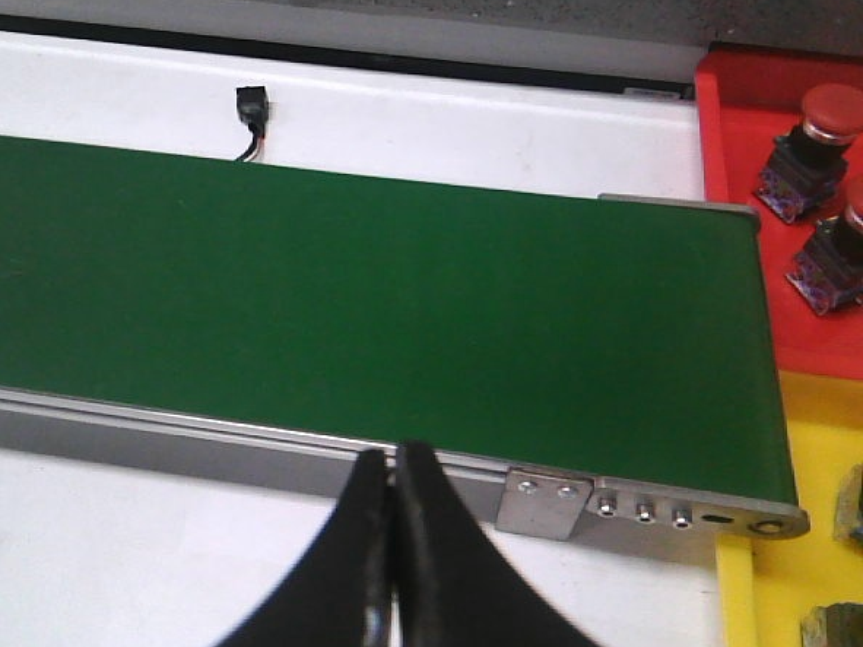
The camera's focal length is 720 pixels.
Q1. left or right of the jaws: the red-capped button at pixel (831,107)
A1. right

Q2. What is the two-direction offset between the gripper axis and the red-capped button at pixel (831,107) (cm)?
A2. right: 23.0 cm / up: 3.4 cm

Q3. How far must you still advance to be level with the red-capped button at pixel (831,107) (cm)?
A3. 30.3 cm

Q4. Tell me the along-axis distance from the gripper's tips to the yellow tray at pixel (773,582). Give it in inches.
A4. 6.4 in

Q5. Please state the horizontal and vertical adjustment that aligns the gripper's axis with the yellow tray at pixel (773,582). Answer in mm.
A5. right: 165 mm / down: 156 mm

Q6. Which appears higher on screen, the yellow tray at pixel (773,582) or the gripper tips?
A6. the gripper tips

